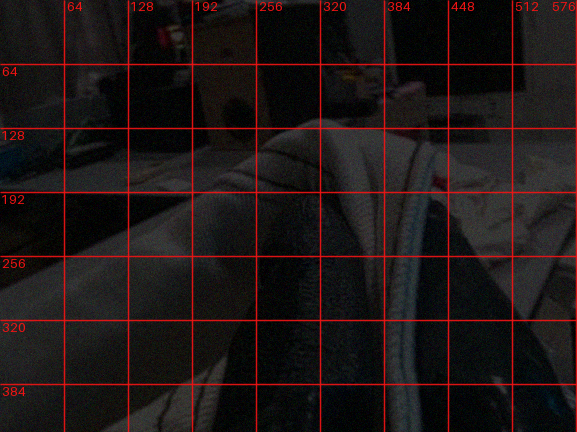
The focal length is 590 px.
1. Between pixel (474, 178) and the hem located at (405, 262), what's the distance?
83.4 centimetres
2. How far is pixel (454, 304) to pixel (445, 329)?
0.3 centimetres
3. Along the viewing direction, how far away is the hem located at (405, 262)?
7.1 centimetres
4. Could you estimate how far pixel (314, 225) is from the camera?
7.6 centimetres
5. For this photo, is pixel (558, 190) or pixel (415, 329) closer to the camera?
pixel (415, 329)
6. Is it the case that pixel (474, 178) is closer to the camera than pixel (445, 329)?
no
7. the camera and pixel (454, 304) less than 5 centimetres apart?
no
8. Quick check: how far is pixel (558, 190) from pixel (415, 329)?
84.7 centimetres
